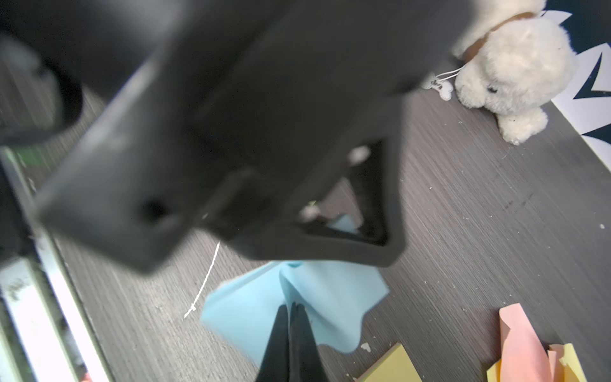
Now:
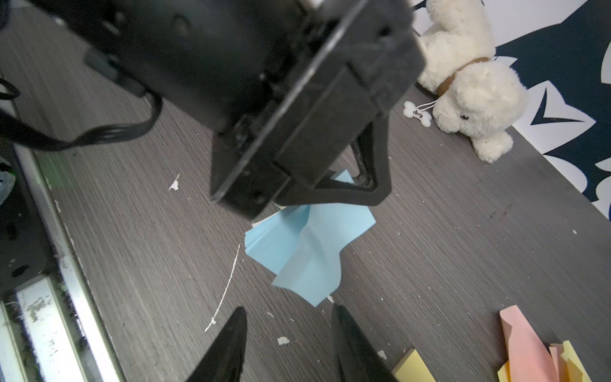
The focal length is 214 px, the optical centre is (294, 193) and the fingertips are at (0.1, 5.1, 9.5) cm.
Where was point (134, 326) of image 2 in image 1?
[113, 308]
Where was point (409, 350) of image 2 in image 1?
[395, 344]
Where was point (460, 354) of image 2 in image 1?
[450, 350]
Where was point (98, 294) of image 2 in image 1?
[77, 276]
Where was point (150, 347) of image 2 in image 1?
[130, 329]
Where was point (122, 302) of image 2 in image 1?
[100, 284]
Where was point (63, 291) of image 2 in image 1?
[42, 272]
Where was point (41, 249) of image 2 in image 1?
[15, 230]
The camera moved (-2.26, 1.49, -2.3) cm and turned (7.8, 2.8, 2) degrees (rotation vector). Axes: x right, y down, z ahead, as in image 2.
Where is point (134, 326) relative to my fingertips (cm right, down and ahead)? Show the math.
In image 1: (113, 308)
Lens distortion: small
Corrected for the turn = (113, 308) rotated by (-7.8, -2.8, -2) degrees = (81, 363)
Parallax in x = 81 − 134 = -53 px
Pixels from centre = 81 − 294 = -213 px
Depth = (focal length × move right − pixels from centre × move ahead) / parallax = (214 × (-2.26) − (-213) × (-2.3)) / (-53) = (-483.64 − 489.9) / (-53) = -973.54 / (-53) = 18.4 cm
Right of the camera ≈ -13.8 cm
Down from the camera ≈ 10.7 cm
Offset = (right, down, depth) − fingertips = (-13.8, 10.7, 18.4) − (0.1, 5.1, 9.5) = (-13.9, 5.6, 8.9) cm
If I closed now, would that point be between the fingertips? no
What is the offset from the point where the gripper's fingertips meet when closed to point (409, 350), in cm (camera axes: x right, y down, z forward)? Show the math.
In image 1: (395, 344)
Lens distortion: small
Corrected for the turn = (395, 344) rotated by (-7.8, -2.8, -2) degrees = (399, 384)
Parallax in y = 384 − 350 = 34 px
Pixels from centre = 384 − 193 = 191 px
Depth = (focal length × move down − pixels from centre × move ahead) / parallax = (214 × 1.49 − 191 × (-2.3)) / 34 = (318.86 − (-439.3)) / 34 = 758.16 / 34 = 22.3 cm
Right of the camera ≈ 12.1 cm
Down from the camera ≈ 15.4 cm
Offset = (right, down, depth) − fingertips = (12.1, 15.4, 22.3) − (0.1, 5.1, 9.5) = (12.0, 10.3, 12.8) cm
If I closed now, would that point be between the fingertips? no
